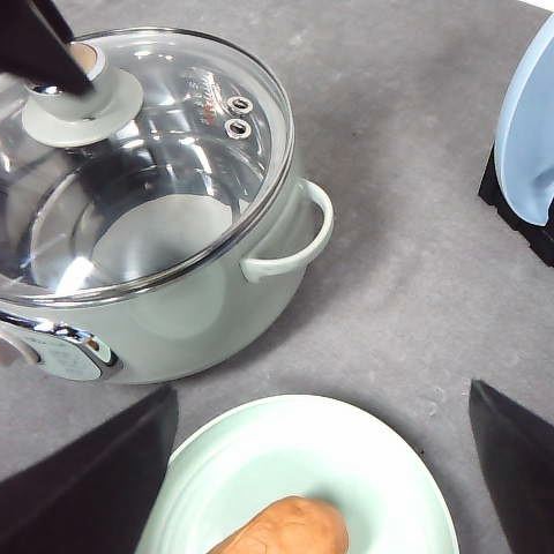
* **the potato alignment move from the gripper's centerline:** 16 mm to the left, then 162 mm down.
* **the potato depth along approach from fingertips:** 115 mm.
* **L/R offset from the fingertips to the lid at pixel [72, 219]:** 207 mm to the left.
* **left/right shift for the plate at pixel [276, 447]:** 33 mm to the left.
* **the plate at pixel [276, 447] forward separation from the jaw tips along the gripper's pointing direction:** 187 mm.
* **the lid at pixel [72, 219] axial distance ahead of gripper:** 314 mm.
